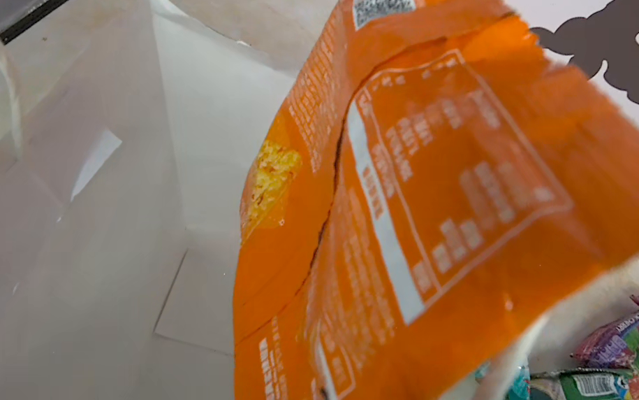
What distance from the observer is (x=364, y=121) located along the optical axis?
0.093m

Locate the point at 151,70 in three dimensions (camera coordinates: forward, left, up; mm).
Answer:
(211, 75, 55)

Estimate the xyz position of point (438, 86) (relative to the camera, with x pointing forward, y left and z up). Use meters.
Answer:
(0.083, -0.022, 0.020)

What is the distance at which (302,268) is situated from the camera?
5.25 inches

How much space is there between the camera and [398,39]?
0.095 metres

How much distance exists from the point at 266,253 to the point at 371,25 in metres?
0.077

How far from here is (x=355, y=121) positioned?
0.096m

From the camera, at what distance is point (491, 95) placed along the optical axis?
0.078m

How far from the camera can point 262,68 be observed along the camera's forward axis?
0.667ft

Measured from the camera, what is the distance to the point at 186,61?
0.208 m

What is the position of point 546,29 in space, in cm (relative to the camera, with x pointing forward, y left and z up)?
(54.2, -27.7, 19.5)

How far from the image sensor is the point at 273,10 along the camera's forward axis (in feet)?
1.856

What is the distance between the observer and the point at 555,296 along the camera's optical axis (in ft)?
0.199

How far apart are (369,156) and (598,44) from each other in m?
0.567
